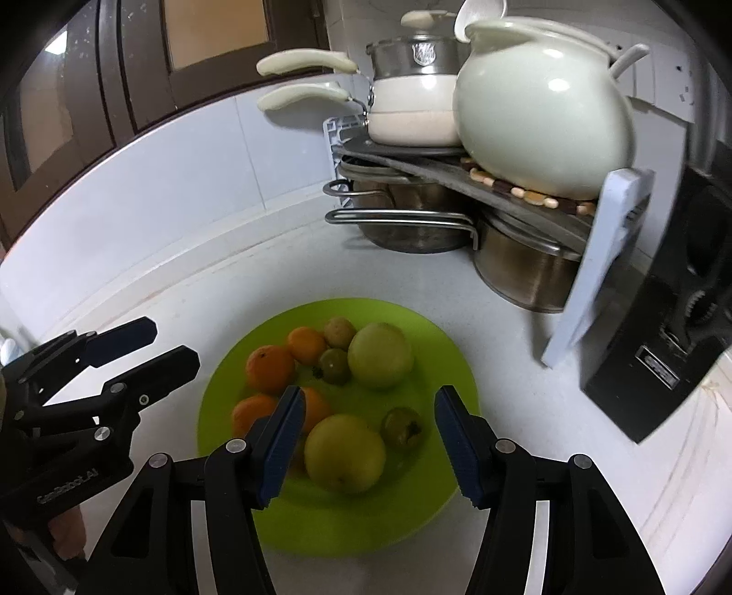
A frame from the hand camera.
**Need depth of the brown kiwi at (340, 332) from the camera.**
23.2 centimetres.

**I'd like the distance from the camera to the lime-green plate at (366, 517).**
13.9 centimetres.

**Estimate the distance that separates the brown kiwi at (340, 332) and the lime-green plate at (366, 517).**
14.4 centimetres.

